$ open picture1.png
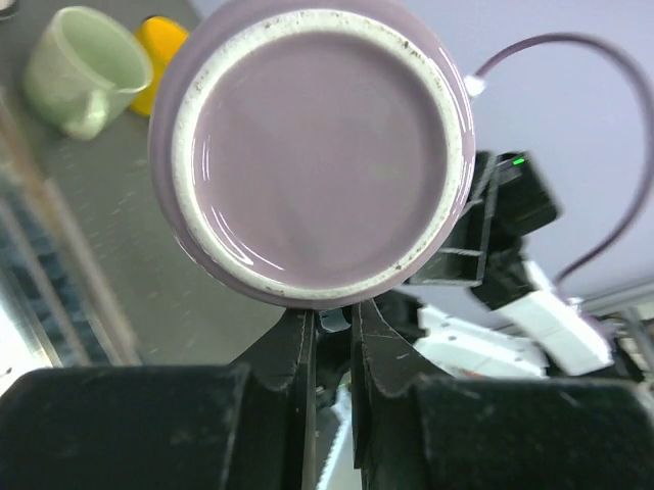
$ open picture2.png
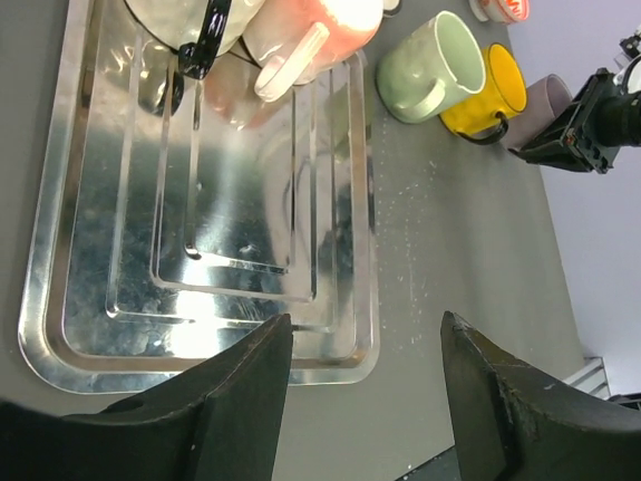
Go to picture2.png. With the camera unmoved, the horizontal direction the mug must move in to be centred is left.
